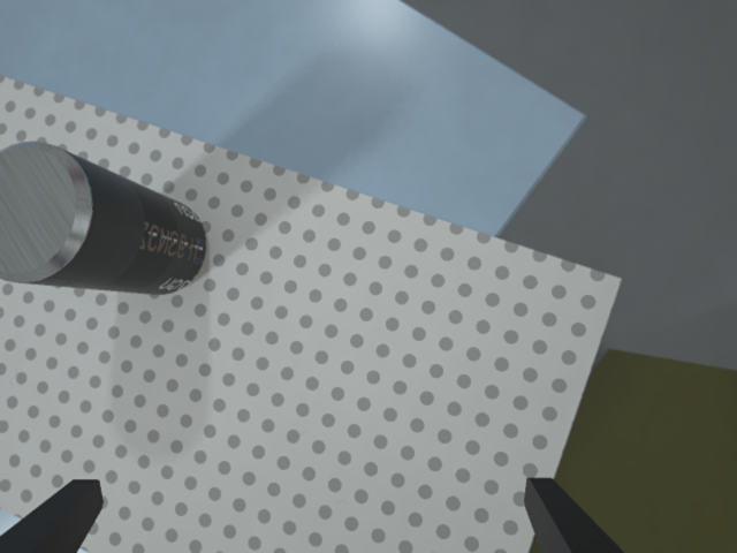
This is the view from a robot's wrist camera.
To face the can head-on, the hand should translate 11.1 centimetres left and 3.6 centimetres up.
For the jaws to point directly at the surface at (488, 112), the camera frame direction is up.
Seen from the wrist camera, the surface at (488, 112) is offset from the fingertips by 9.4 centimetres right.
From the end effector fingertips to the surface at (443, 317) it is 21.0 centimetres.
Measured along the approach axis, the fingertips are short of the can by 12.9 centimetres.
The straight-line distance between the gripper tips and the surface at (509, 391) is 21.6 centimetres.
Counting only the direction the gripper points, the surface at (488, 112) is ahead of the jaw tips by 24.3 centimetres.
